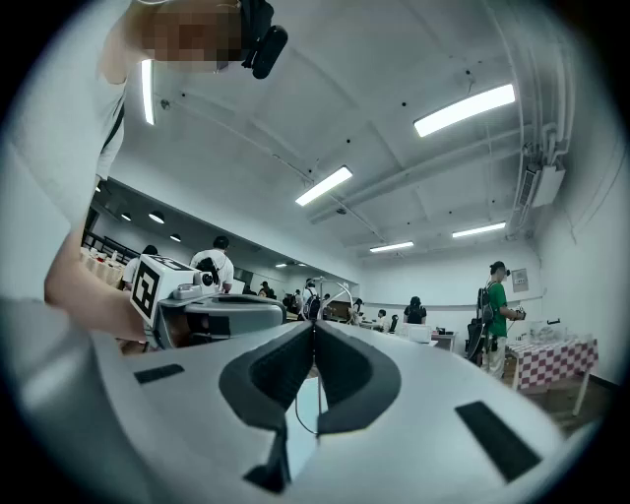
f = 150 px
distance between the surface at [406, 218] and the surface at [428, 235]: 0.83 m.
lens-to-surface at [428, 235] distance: 3.38 m.
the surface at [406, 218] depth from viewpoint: 3.39 m.
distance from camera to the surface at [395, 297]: 4.22 m.
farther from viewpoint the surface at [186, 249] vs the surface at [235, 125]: The surface at [186, 249].
